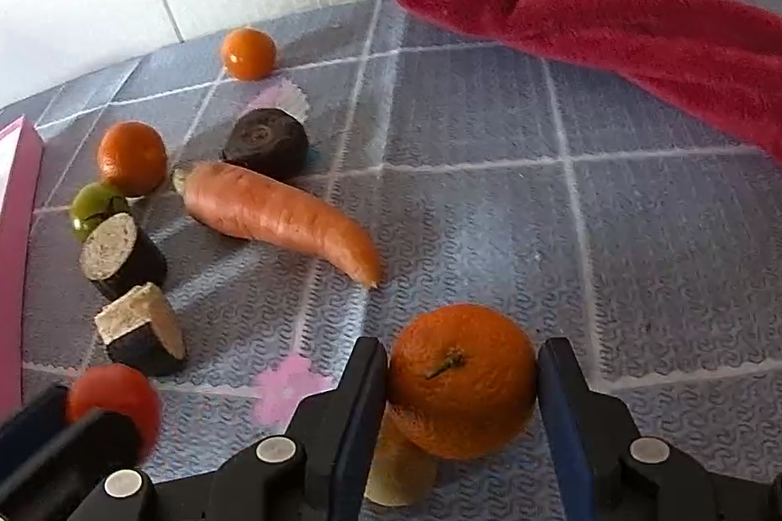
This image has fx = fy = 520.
Prompt: Horizontally speaking, is the green tomato near (94, 204) between the carrot and the left edge of the image?
Response: Yes.

Prompt: A pointer held at the green tomato near (94, 204) should indicate the carrot. Which way in the image does it aim horizontally, left or right?
Response: Right.

